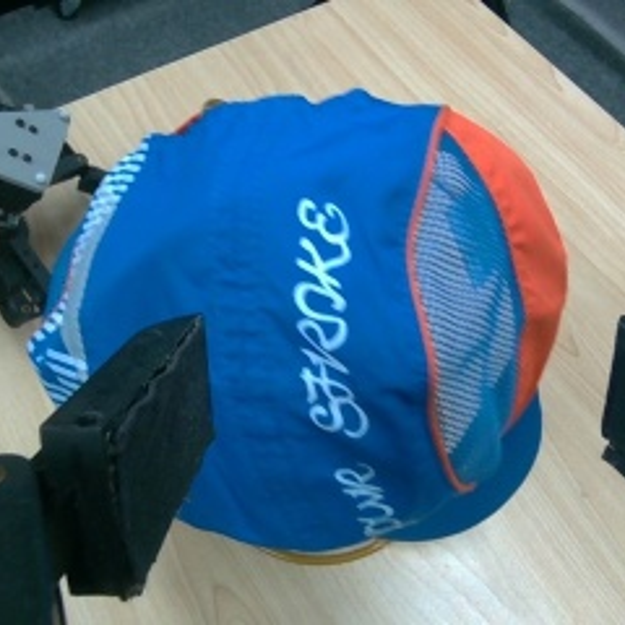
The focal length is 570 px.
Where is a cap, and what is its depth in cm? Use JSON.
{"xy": [329, 313], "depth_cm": 13.3}
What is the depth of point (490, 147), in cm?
17.0
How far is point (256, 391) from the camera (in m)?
0.138
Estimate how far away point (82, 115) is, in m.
0.482
